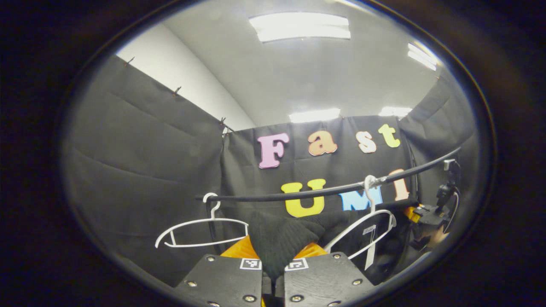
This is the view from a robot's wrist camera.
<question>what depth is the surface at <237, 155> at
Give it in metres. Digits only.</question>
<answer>1.288</answer>
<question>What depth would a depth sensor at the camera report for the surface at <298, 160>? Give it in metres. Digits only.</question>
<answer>1.113</answer>
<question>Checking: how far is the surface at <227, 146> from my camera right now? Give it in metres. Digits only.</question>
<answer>1.362</answer>
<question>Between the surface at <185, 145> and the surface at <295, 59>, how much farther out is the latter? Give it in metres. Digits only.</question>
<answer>0.824</answer>
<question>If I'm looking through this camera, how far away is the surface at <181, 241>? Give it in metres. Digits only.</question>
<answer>0.528</answer>
